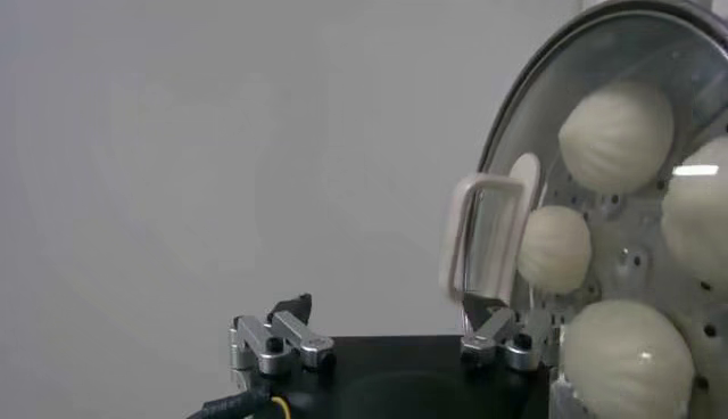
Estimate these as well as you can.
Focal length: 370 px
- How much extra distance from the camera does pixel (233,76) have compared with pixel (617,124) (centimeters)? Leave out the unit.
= 32.9
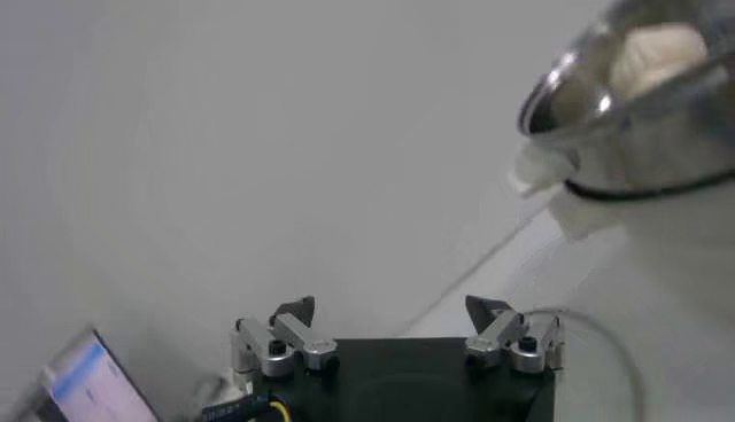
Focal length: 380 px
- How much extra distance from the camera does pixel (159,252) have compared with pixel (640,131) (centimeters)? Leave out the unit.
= 51.7
